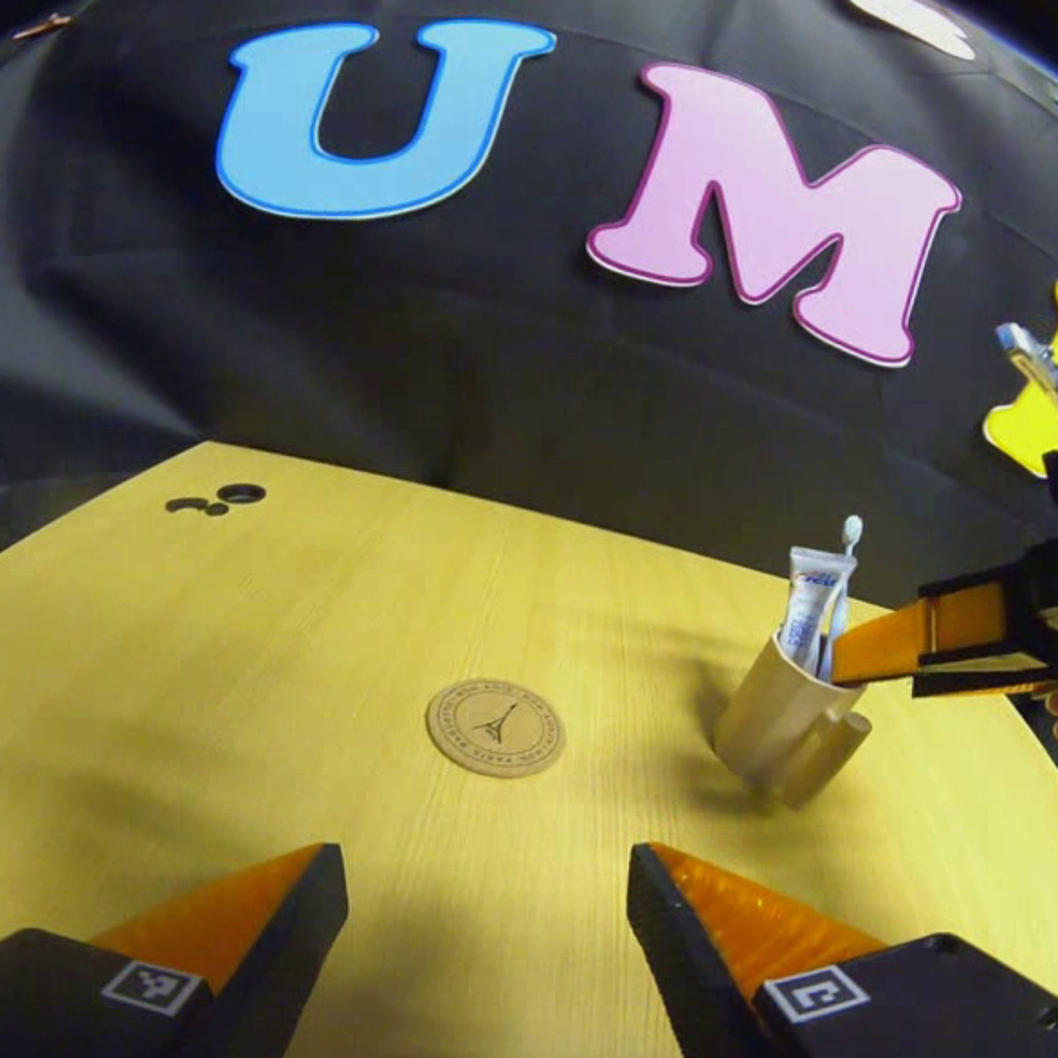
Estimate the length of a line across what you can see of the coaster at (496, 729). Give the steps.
Real size ≈ 9.0 cm
Edge pixels: (428, 728), (563, 728)
Size in pixels = 563 − 428 = 135 px
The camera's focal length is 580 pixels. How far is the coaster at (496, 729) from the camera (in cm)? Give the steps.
Distance = focal length × real size / size in pixels = 580 × 9.0 / 135 = 38.7 cm
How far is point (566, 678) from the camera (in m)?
0.427
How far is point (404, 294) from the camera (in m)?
0.493
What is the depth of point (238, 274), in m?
0.471
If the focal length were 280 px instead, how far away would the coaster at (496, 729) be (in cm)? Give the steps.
Distance = focal length × real size / size in pixels = 280 × 9.0 / 135 = 18.7 cm
